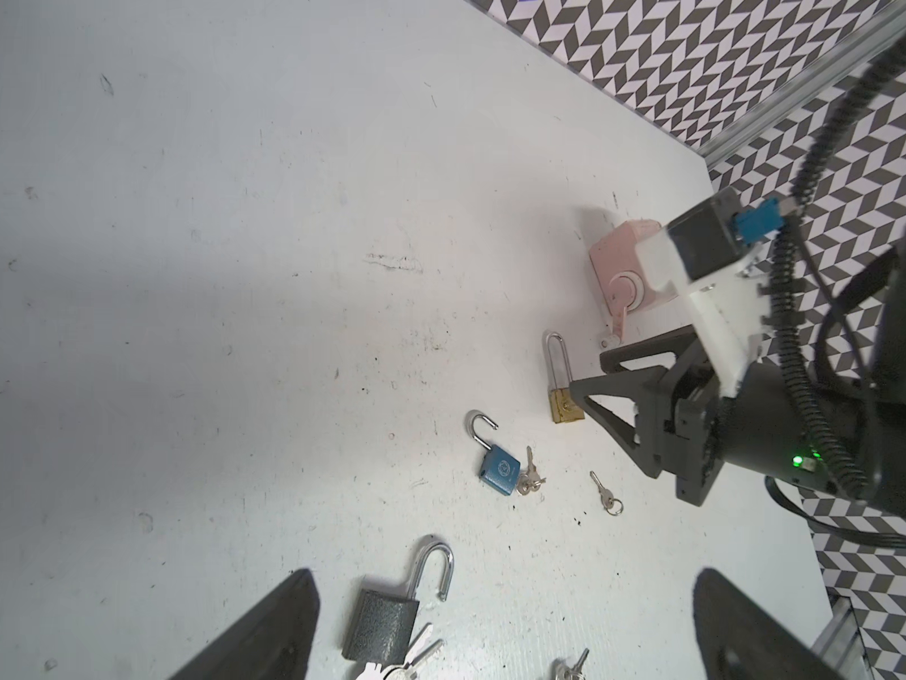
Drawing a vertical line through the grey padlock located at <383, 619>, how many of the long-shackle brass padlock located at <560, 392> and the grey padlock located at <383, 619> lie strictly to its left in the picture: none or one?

None

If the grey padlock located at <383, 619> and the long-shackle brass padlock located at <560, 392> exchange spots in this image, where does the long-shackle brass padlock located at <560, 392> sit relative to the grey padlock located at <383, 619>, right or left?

Left

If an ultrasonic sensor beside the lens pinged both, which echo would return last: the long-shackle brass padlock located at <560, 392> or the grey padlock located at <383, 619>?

The long-shackle brass padlock

